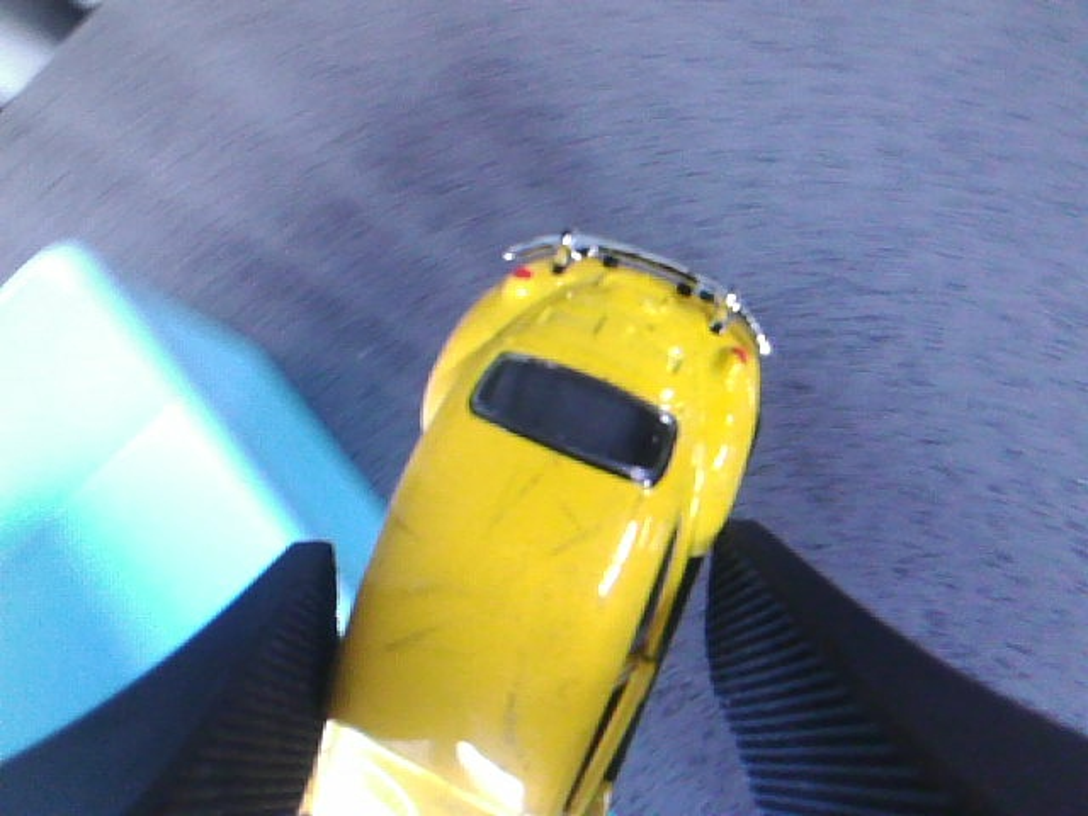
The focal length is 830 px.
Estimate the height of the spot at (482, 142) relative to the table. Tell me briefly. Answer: Relative to the table, the height of the spot at (482, 142) is 0.0 inches.
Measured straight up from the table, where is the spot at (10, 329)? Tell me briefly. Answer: Relative to the table, the height of the spot at (10, 329) is 4.1 inches.
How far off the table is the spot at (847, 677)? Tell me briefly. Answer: Measured up from the table, the spot at (847, 677) is at 8.9 inches.
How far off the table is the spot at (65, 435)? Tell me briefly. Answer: Measured up from the table, the spot at (65, 435) is at 1.5 inches.
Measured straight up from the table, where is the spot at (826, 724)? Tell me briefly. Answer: The spot at (826, 724) is 8.7 inches above the table.
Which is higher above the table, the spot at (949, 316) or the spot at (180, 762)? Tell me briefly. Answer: Of the spot at (949, 316) and the spot at (180, 762), the spot at (180, 762) is higher.
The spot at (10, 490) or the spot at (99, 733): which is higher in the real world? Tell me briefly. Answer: The one that's higher is the spot at (99, 733).
